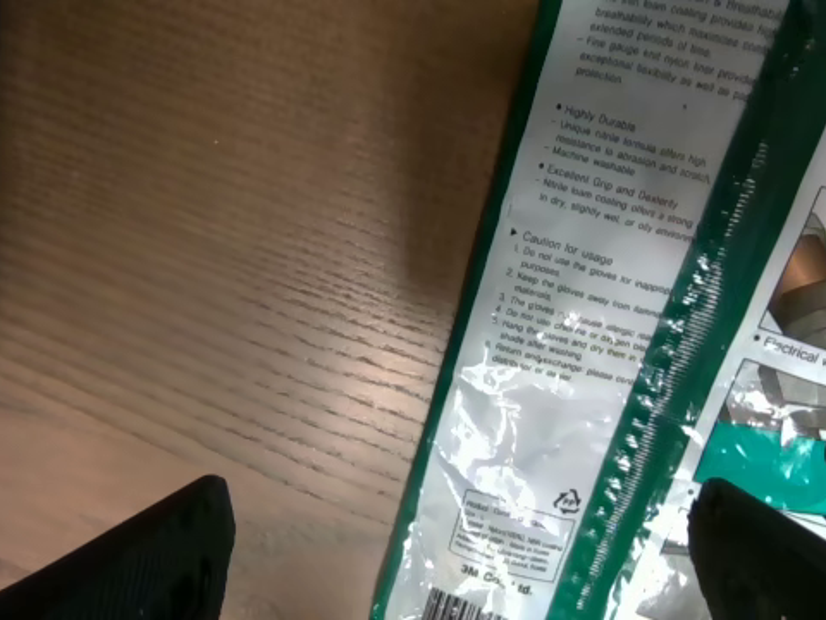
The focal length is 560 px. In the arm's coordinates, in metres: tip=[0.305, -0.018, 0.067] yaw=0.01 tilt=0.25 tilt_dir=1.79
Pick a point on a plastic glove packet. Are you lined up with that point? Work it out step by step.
Plastic glove packet: at (625, 396)
Where the gripper would land: (466, 380)
Gap right in the picture ≈ 0.044 m
Gap up in the picture ≈ -0.002 m
Picture right, in the arm's axes = (cos(yaw), sin(yaw)) = (cos(0.01), sin(0.01)) = (1.000, 0.010)
Picture up, in the arm's axes = (-sin(yaw), cos(yaw)) = (-0.010, 1.000)
Move = gap right × picture right + gap up × picture up = 0.044 × (1.000, 0.010) + (-0.002) × (-0.010, 1.000) = (0.044, -0.002) m
Goal = tip + move = (0.305, -0.018) + (0.044, -0.002) = (0.349, -0.020) m
Length of the move = √(0.044² + (-0.002)²) = 0.044 m
Lined up (within 0.02 m)? 0.044 ≥ 0.02, so no
